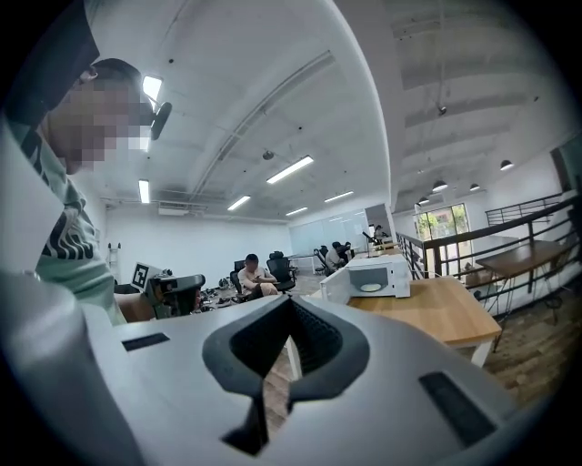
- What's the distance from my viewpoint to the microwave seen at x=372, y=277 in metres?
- 1.06 m
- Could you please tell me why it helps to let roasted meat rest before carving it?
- Resting helps the meat keep more of its juices when it is cut.
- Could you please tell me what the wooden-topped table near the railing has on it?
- A white microwave.
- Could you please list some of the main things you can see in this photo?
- Gripper jaws, people, office chairs, microwave, wooden-topped table, railing, ceiling lights.
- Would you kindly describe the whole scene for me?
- This is a wide, fisheye view of a bright, open workspace with white walls and long ceiling lights. A person stands close by on the left, while others sit farther back near dark office chairs. On the right there is a wooden-topped table and a dark railing, and a gripper's dark jaws are in the foreground.
